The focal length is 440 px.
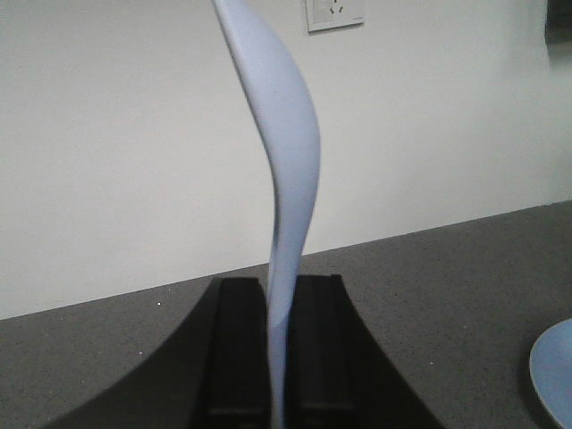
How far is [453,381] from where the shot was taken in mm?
474

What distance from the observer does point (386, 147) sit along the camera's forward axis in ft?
2.392

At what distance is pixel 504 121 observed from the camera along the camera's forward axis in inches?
29.60

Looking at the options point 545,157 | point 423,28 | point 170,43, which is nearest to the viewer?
point 170,43

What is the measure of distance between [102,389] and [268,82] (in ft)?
1.845

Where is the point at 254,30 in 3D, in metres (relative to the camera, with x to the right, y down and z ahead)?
(-0.004, -0.033, 0.089)

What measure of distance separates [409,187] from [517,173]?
7.93 inches

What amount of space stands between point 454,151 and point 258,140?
1.104ft

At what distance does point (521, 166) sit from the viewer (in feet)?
2.585

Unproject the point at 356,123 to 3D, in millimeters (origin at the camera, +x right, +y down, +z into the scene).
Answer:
(128, -116, 706)

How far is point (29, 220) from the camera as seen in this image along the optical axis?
0.660 m

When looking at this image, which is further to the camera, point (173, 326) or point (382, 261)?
point (382, 261)

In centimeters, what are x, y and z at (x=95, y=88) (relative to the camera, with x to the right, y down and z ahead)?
(-25.2, -15.1, 61.9)

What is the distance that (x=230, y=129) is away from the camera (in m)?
0.672

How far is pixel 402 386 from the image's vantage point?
2.97 inches

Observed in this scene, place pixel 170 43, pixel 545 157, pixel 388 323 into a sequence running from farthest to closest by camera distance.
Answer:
pixel 545 157
pixel 170 43
pixel 388 323

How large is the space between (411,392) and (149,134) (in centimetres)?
62.7

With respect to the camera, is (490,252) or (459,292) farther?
(490,252)

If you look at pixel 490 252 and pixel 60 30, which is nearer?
pixel 60 30

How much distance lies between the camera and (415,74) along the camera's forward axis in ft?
2.284

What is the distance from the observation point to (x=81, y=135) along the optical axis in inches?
25.03

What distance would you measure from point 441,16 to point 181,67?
1.305 feet

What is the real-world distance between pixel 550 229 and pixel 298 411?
80.2 centimetres
